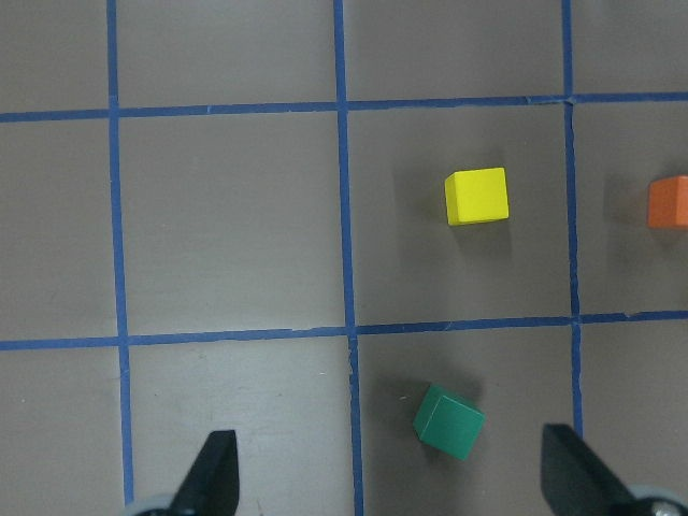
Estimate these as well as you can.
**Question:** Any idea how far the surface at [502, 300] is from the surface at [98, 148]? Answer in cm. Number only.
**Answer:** 45.5

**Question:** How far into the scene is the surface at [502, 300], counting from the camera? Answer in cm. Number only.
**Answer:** 53.4

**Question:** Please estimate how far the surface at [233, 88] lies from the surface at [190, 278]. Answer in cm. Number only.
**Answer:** 20.5

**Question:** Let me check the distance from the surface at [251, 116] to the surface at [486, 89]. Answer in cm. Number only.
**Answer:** 25.2

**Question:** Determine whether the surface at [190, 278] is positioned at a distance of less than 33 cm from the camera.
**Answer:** no

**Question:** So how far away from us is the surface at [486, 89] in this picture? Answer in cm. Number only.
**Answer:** 53.3

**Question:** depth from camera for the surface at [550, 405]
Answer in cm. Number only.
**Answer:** 53.6

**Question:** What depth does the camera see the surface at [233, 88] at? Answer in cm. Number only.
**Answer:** 52.5

